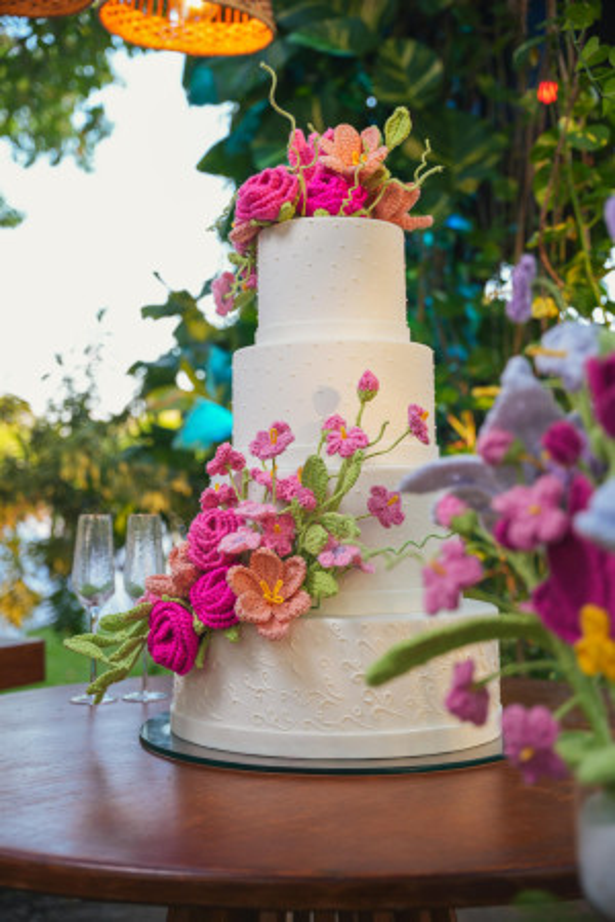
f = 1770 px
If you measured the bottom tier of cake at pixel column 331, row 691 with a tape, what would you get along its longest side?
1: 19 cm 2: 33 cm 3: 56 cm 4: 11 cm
2
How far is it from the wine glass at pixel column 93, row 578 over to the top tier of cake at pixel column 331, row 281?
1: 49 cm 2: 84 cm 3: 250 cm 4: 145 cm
1
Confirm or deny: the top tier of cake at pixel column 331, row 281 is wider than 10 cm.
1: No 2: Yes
2
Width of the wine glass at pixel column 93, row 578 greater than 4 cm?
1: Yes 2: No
1
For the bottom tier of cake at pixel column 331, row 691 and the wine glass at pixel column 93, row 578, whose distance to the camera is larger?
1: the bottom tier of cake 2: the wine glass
2
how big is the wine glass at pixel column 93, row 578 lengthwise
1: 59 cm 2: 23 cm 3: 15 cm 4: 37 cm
2
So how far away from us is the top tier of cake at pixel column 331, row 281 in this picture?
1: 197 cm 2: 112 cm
1
